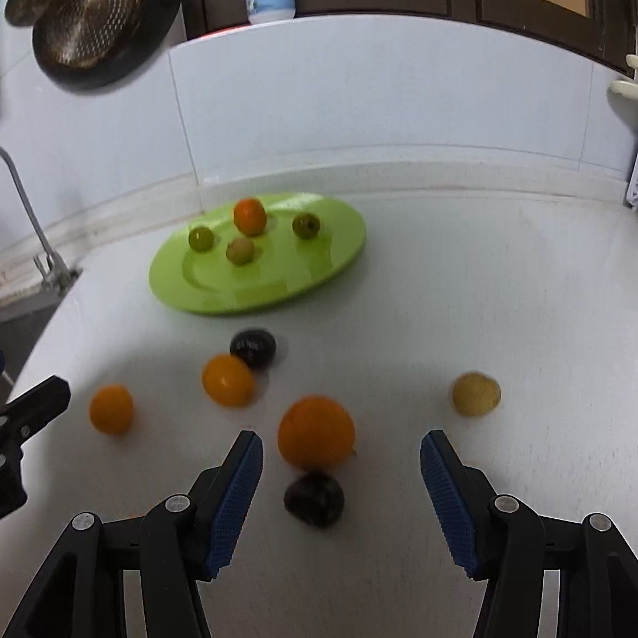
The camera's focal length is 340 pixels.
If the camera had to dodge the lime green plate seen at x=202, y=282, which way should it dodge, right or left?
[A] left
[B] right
B
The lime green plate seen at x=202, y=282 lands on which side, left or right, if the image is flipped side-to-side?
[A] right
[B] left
A
